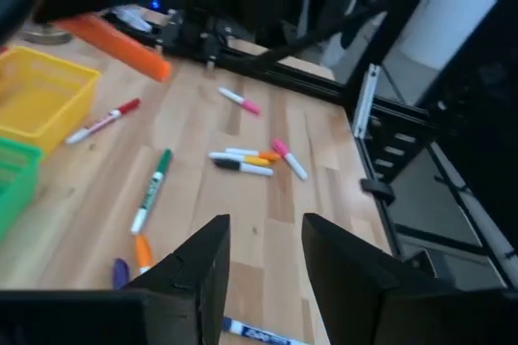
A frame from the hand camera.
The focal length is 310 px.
If the orange marker at (86,25) were slid sideways to the nearer side edge of the photo, which edge would it reach, right or left? Format: JSON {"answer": "left"}
Sweeping sideways from the photo's centre, which direction gets you to the orange marker at (86,25) before you hit the edge, right or left? Format: JSON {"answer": "left"}
